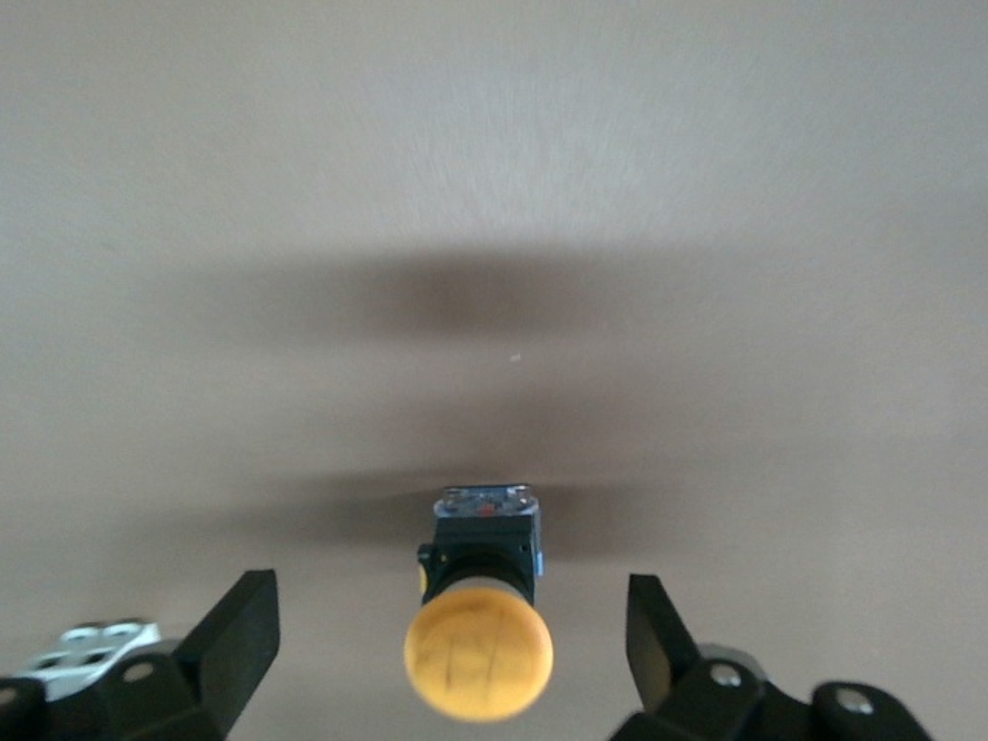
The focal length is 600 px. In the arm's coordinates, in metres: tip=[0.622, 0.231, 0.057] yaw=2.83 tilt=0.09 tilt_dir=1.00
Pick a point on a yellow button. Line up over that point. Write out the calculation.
Yellow button: at (477, 656)
Spot straight below the gripper: (458, 590)
Gap right in the image ≈ 0.006 m
Gap up in the image ≈ -0.008 m
Image right, in the arm's axes = (cos(yaw), sin(yaw)) = (cos(2.83), sin(2.83)) = (-0.952, 0.307)
Image up, in the arm's axes = (-sin(yaw), cos(yaw)) = (-0.307, -0.952)
Move = gap right · image right + gap up · image up = 0.006 · (-0.952, 0.307) + (-0.008) · (-0.307, -0.952) = (-0.003, 0.009) m
Target = tip + move = (0.622, 0.231) + (-0.003, 0.009) = (0.619, 0.240) m
Length of the move = √((-0.003)² + 0.009²) = 0.009 m
Already lined up (within 0.02 m)? 0.009 < 0.02, so yes
